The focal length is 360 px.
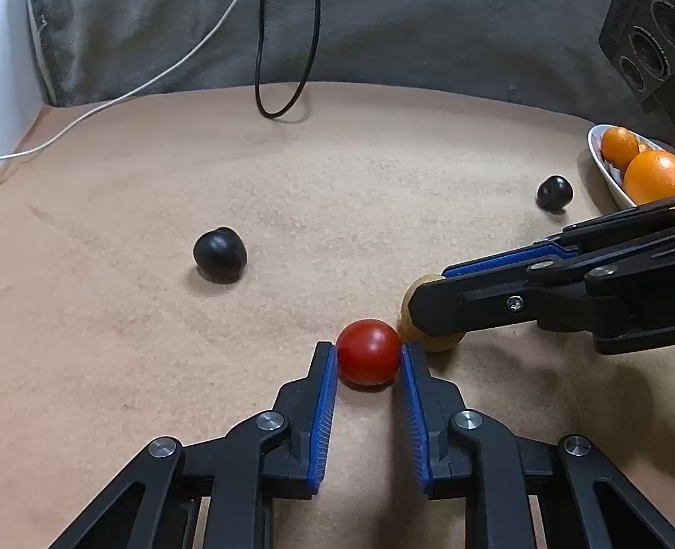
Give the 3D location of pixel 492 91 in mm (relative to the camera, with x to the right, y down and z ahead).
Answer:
(150, -180, 295)

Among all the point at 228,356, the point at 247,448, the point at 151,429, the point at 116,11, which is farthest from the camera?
the point at 116,11

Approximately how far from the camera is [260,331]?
14.1 centimetres

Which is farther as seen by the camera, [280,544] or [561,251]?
[561,251]

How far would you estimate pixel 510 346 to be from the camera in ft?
0.466

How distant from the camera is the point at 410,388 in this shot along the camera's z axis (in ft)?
0.316

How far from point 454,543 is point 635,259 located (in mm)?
105

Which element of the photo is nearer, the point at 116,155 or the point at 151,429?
the point at 151,429

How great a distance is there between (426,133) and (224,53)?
182mm

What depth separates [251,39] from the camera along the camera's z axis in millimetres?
242

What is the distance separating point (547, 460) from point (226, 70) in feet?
1.066

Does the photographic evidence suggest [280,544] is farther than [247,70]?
No

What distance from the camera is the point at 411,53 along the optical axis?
0.865 ft

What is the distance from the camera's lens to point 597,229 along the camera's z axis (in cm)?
11.5

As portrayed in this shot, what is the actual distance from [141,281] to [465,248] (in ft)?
0.525

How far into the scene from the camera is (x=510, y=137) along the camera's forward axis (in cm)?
25.5

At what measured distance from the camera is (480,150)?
0.235 m

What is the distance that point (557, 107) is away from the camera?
12.12 inches

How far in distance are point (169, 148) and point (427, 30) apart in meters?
0.226

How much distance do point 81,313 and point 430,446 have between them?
153 mm

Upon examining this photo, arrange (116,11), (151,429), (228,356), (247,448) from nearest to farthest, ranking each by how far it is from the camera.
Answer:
(247,448), (151,429), (228,356), (116,11)

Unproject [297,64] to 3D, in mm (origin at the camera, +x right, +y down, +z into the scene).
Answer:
(-38, -176, 265)

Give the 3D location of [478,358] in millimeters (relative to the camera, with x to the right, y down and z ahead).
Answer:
(58, 36, 139)
